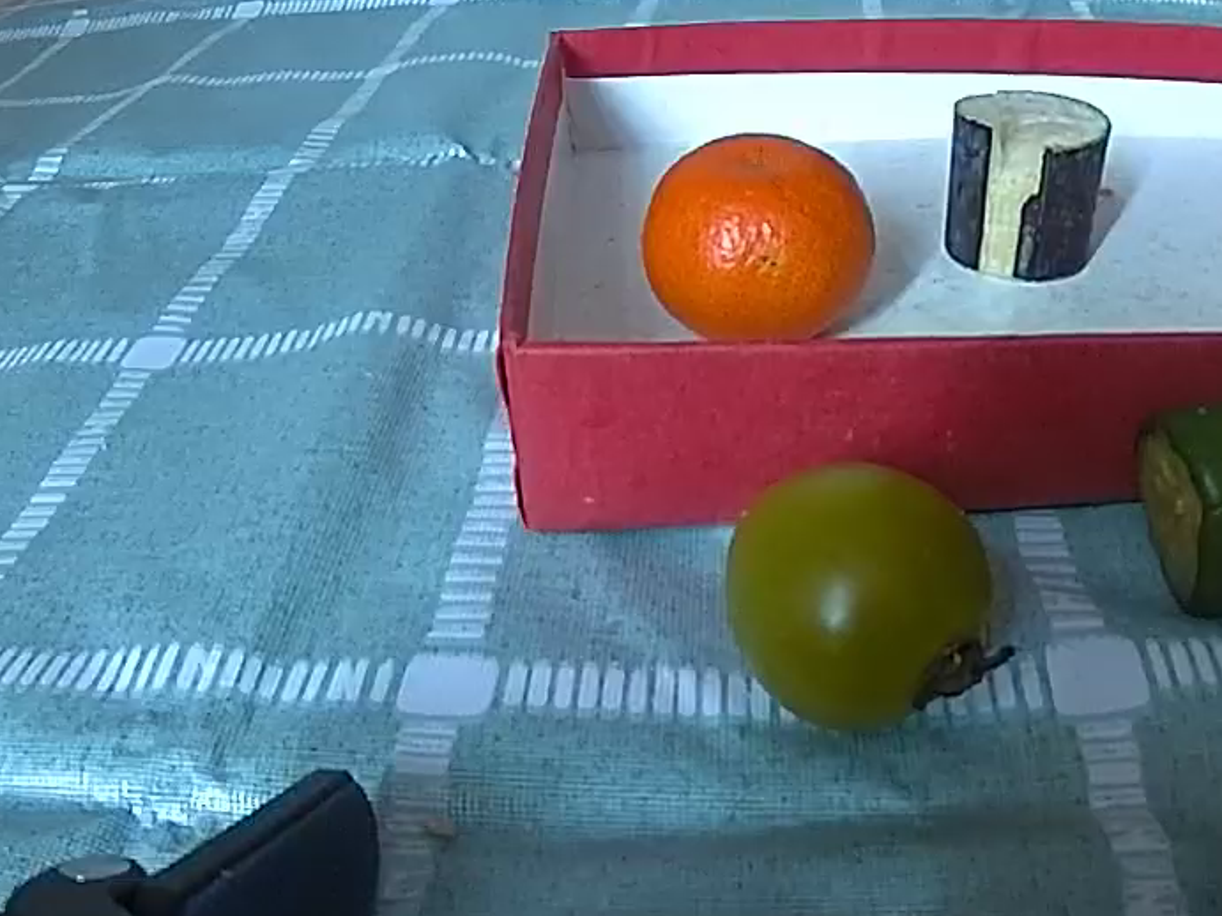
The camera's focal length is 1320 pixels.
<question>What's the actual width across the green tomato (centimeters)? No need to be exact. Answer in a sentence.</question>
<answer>From the image, the width of the green tomato is estimated at 3 cm.</answer>
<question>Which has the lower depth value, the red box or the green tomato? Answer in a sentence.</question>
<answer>Of the red box and the green tomato, the camera is closer to the green tomato.</answer>
